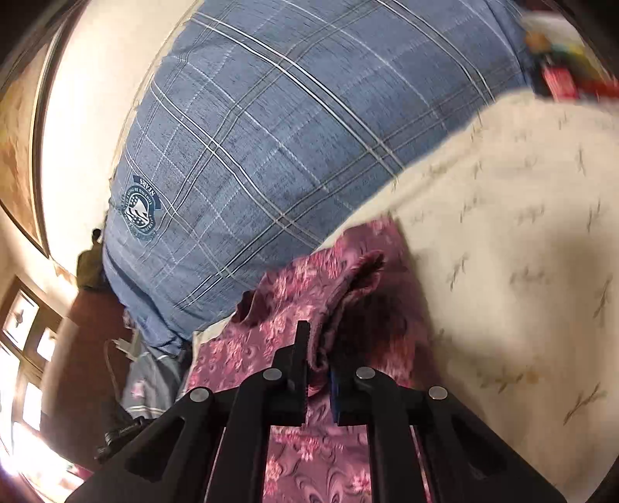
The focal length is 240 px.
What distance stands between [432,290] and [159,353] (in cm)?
68.1

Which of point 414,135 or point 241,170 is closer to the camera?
point 414,135

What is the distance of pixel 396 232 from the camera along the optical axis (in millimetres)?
182

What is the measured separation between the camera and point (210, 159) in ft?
0.87

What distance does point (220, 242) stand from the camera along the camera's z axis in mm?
324

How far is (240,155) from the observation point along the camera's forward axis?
25.2cm

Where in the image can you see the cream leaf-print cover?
[522, 251]

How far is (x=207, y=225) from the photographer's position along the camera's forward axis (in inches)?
12.52

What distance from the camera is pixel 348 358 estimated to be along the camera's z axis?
0.300 ft

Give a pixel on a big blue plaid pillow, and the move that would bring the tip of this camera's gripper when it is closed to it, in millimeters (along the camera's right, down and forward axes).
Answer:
(293, 146), offset (-22, -157, 95)

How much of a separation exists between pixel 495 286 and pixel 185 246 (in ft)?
1.31

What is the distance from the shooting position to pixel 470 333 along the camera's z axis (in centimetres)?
9.8

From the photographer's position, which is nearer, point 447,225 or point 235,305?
point 447,225

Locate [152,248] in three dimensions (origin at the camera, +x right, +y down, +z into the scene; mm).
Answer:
(-310, -28, 381)

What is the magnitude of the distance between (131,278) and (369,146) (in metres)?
0.60

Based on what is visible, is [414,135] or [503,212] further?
[414,135]

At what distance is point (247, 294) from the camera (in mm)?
339

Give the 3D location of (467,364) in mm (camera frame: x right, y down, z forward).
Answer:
(75, 49, 90)

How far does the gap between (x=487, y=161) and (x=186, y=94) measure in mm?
343
